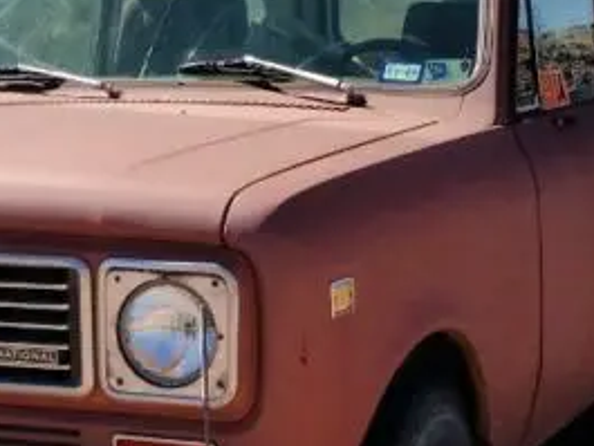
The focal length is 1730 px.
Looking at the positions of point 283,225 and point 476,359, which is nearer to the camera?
point 283,225

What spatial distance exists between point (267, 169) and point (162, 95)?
3.40ft

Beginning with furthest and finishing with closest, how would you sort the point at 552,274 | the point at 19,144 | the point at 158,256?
the point at 552,274 > the point at 19,144 > the point at 158,256

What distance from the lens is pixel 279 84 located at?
4.21m

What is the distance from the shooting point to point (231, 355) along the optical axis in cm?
300

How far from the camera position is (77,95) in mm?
4335

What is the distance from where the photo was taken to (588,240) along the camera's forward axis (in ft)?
14.9

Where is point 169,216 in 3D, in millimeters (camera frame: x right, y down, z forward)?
(-223, -12, 3011)

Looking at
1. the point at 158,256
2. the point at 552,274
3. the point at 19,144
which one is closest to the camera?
the point at 158,256

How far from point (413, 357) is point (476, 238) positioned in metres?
0.34

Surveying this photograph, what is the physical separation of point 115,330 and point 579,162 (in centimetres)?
180

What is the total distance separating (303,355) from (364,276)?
26cm

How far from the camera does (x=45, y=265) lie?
3063 mm

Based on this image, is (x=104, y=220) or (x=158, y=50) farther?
(x=158, y=50)

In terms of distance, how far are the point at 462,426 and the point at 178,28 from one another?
4.45 ft

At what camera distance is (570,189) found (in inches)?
172

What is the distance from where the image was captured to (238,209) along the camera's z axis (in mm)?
3021

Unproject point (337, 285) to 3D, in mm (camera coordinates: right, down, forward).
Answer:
(73, 114, 3138)

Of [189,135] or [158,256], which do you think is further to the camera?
[189,135]

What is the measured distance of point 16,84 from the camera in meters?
4.44

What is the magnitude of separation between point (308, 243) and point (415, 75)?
122 centimetres

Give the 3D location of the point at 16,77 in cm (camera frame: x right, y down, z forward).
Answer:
(-72, -38, 445)

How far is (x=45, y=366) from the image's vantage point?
3.11m
